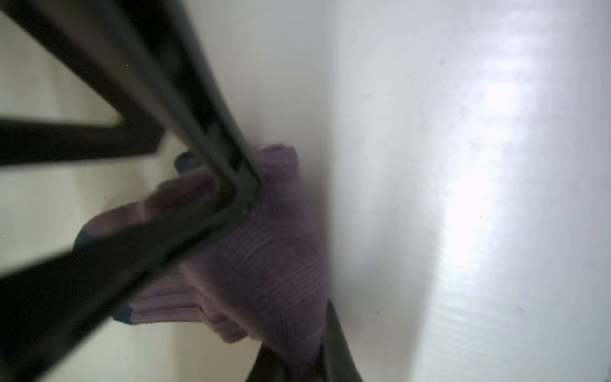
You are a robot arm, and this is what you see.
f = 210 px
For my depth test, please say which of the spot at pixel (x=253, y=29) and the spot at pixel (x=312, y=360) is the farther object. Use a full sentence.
Comparing how far the spot at pixel (x=253, y=29) and the spot at pixel (x=312, y=360) are from the camera, the farther is the spot at pixel (x=253, y=29).
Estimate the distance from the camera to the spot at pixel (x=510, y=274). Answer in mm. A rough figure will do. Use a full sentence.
The camera is separated from the spot at pixel (x=510, y=274) by 76 millimeters.
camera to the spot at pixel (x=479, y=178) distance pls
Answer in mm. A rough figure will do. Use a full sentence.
Judging by eye, the spot at pixel (x=479, y=178) is 73 millimeters from the camera.
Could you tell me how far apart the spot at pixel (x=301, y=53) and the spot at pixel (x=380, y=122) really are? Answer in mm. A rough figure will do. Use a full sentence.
Taking depth into account, the spot at pixel (x=301, y=53) and the spot at pixel (x=380, y=122) are 40 millimeters apart.
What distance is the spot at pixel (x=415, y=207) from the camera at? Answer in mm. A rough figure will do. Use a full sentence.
Looking through the camera, the spot at pixel (x=415, y=207) is about 82 millimeters away.
